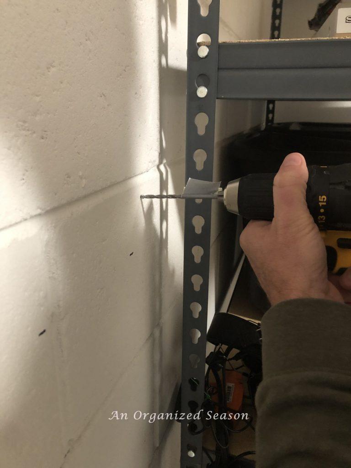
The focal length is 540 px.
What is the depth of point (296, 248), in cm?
48.2
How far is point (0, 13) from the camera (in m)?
0.319
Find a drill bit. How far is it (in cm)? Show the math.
Position in the image: (183, 196)
Endpoints: (140, 197), (222, 195)
Span in the image = sqrt((222 - 140)^2 + (197 - 195)^2) = 82 px
Physical span ≈ 7.8 cm
Depth = focal length * physical span / span in the image = 540 * 7.8 / 82 = 51.4 cm
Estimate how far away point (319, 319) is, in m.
0.418
